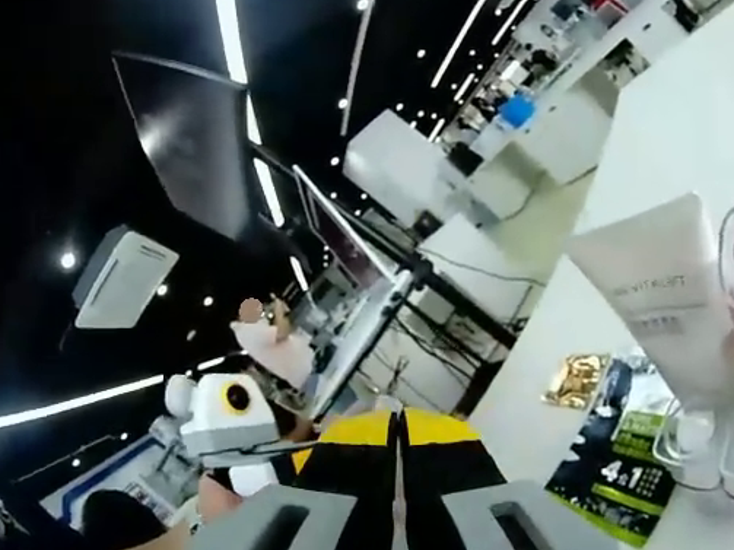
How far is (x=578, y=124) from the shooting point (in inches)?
73.52

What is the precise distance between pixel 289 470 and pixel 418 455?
10.9cm

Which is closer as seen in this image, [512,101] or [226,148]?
[226,148]

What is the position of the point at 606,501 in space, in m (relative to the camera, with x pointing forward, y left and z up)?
(0.122, -0.164, -0.164)

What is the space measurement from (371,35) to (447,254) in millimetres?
2832

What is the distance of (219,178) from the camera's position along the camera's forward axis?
22.76 inches

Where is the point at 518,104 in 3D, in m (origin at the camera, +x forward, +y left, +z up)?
(2.318, -1.381, 1.624)

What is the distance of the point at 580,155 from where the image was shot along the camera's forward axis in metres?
2.076

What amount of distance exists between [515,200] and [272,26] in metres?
3.147

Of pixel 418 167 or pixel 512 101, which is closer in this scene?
pixel 512 101

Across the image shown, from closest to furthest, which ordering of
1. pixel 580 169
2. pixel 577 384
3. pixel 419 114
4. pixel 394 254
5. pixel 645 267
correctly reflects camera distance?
pixel 645 267
pixel 577 384
pixel 394 254
pixel 580 169
pixel 419 114

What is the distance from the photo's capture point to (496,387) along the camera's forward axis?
37.6cm

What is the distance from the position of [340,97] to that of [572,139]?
2.813m

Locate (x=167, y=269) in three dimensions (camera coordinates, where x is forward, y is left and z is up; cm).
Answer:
(249.3, 191.3, 5.7)

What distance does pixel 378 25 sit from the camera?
2.699 metres

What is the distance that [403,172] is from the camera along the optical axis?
422.0 centimetres

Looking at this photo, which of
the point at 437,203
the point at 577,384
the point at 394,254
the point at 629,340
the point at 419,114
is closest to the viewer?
the point at 629,340

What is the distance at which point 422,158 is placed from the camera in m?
4.256

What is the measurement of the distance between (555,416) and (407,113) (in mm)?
5382

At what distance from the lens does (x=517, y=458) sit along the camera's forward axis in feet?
0.802

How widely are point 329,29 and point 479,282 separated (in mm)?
2738

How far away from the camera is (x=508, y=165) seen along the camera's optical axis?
10.499ft

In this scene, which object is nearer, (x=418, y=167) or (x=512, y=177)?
(x=512, y=177)
